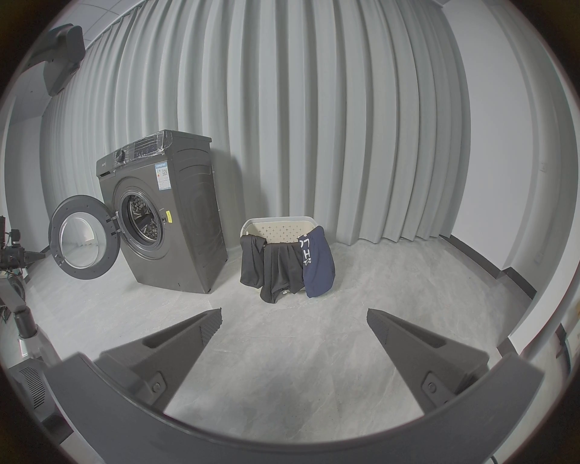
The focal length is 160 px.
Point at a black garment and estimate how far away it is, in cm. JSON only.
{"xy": [282, 258], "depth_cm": 69.5}
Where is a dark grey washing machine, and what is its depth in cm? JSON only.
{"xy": [160, 213], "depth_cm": 58.3}
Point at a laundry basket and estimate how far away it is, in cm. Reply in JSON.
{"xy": [275, 229], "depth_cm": 92.7}
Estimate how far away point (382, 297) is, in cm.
76.5
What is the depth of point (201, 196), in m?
0.754
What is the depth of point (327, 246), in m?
0.699
